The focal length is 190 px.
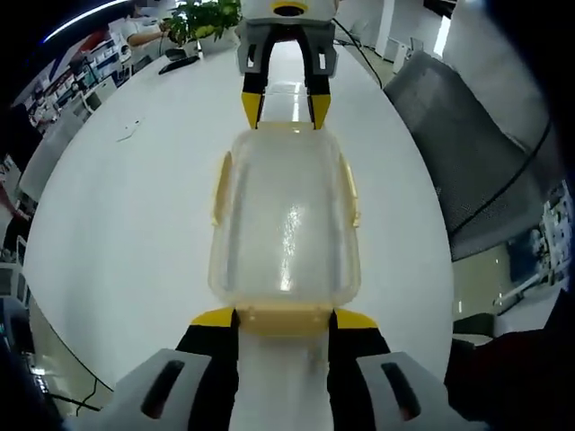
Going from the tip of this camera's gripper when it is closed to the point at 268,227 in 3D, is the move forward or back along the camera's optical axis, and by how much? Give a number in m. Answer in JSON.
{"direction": "forward", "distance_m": 0.037}

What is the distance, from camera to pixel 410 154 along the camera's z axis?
0.254m

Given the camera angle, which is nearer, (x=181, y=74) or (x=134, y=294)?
(x=134, y=294)

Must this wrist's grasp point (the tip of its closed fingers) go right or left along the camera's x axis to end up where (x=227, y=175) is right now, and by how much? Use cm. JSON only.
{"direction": "left", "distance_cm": 4.6}

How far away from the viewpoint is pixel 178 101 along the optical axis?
1.049 ft

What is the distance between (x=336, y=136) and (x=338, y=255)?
190 millimetres

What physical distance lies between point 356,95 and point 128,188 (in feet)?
1.545

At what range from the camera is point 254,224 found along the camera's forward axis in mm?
163

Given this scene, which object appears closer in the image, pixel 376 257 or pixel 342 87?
pixel 376 257

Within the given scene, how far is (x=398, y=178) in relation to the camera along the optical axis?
0.231 metres

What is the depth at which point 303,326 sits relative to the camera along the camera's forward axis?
0.112 metres

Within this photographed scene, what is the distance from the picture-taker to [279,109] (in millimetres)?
286

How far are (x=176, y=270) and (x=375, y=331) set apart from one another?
19.2 cm

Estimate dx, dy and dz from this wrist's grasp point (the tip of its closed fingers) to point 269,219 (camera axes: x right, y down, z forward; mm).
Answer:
(-11, -53, 40)

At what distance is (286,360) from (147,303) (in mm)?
162

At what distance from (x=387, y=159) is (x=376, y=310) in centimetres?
21.1

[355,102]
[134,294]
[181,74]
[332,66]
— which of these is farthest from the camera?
[181,74]

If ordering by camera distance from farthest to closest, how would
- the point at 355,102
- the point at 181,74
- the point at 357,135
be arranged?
the point at 181,74 → the point at 355,102 → the point at 357,135

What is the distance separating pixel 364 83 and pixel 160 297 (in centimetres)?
59.9

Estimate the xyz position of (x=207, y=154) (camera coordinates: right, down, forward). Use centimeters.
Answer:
(-11.0, -9.6, 24.2)

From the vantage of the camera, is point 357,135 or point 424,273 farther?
point 357,135

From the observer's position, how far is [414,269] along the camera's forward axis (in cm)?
17.9

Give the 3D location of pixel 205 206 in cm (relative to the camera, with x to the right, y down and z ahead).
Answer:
(-9.3, -1.9, 20.8)

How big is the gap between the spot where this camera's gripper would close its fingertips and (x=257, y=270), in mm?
33

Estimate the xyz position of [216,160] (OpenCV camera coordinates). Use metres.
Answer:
(-0.093, -0.085, 0.237)

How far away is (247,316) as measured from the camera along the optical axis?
110mm

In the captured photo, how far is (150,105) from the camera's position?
33.2 centimetres
